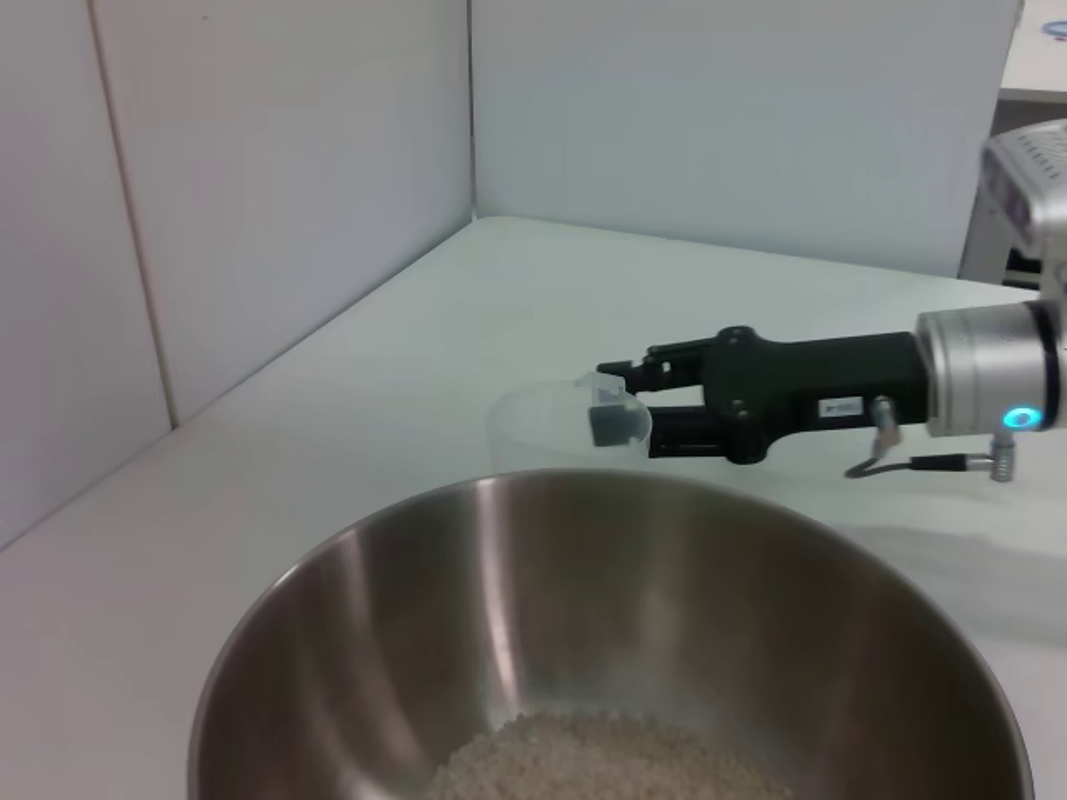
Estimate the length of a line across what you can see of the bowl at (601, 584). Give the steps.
Actual span: about 21.7 cm
Edges: (232, 635), (961, 635)
Apparent span = 961 - 232 = 729 px
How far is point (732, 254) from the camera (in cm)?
79.7
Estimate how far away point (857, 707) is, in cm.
33.8
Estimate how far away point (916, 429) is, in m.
0.571
